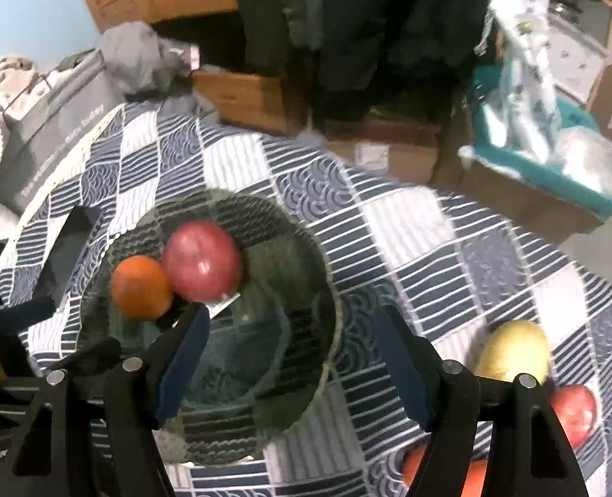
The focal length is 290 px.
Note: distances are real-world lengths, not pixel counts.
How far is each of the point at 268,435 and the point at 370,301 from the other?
14.1 cm

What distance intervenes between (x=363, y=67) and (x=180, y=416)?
55.8 cm

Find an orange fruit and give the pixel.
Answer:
(470, 492)

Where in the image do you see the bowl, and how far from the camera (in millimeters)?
(317,256), 221 millimeters

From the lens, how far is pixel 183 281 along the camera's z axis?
220 mm

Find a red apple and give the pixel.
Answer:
(573, 411)

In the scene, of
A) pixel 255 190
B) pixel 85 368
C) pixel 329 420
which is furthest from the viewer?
pixel 255 190

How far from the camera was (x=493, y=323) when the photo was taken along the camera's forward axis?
217 millimetres

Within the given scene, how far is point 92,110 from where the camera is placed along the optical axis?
0.380 metres

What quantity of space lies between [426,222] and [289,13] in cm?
45.0

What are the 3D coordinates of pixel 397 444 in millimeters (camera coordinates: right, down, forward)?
(73, 152, 176)

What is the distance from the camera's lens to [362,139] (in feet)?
2.103

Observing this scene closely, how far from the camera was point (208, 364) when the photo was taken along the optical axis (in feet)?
0.763

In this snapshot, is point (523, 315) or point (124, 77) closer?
point (523, 315)

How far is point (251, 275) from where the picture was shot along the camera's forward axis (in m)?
0.270

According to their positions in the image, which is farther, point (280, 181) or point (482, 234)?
point (280, 181)

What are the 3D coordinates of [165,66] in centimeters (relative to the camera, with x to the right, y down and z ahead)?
(-36.9, -48.0, 57.7)

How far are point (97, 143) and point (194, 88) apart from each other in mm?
516

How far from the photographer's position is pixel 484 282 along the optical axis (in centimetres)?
23.0

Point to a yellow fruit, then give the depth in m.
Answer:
(513, 351), 0.155 m

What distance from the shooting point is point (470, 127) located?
403mm
